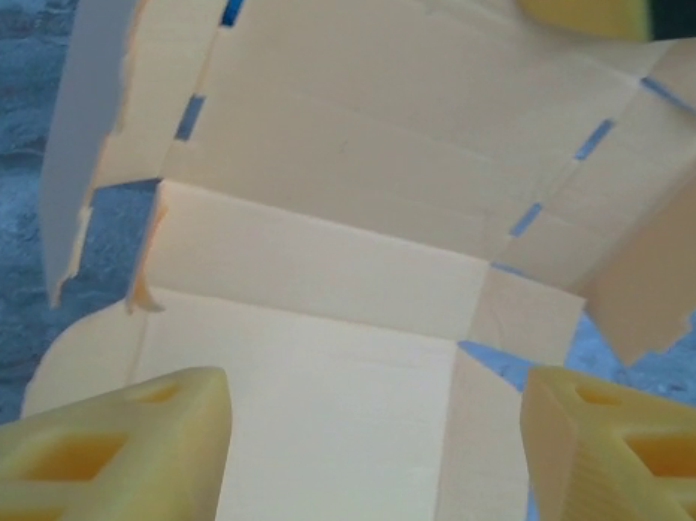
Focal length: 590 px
### sideways offset the paper box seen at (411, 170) vs gripper
Use mm. No need to be exact.
Right by 13 mm.

### would 300 mm of forward travel leave the gripper short of the paper box
1) Yes 2) No
2) No

